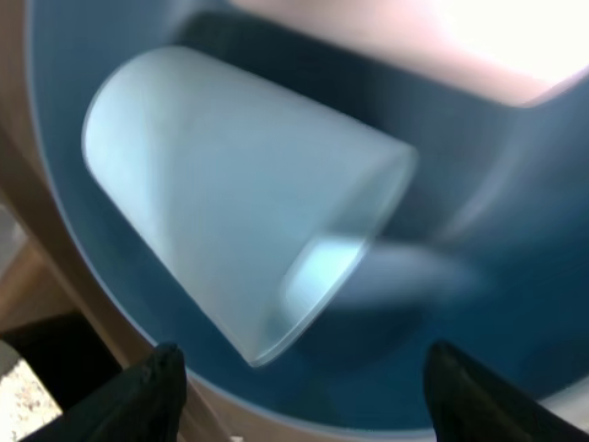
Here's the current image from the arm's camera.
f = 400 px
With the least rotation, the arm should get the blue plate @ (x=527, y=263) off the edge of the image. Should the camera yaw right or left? Left
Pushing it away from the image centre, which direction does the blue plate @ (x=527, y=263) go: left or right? Right
